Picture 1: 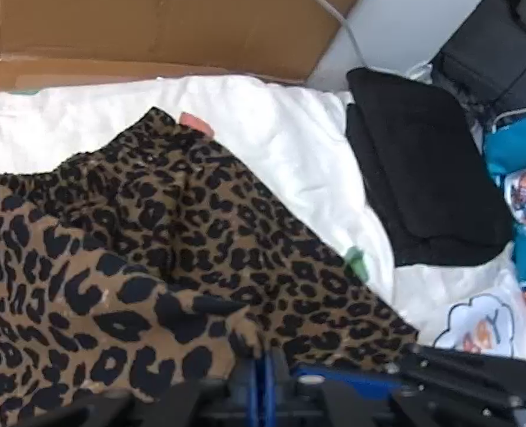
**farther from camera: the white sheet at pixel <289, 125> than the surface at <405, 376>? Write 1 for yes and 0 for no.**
1

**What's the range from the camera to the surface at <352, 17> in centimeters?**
57.7

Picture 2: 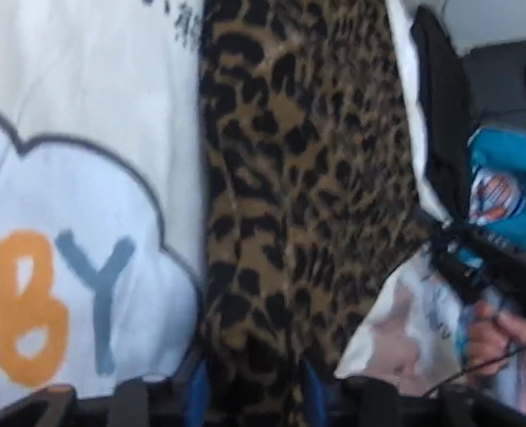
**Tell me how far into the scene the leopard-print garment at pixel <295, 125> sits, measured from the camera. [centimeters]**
23.8

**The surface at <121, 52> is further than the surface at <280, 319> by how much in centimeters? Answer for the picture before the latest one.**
13.5

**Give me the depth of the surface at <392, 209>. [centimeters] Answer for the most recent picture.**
39.0

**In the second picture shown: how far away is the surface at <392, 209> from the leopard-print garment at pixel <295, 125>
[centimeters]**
18.8

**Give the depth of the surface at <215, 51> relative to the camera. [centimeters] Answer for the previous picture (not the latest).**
59.5

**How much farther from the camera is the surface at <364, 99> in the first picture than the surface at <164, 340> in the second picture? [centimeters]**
46.1

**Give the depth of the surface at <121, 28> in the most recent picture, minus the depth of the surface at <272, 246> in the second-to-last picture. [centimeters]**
-29.3

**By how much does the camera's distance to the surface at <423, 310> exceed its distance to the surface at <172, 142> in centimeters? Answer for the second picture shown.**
30.3

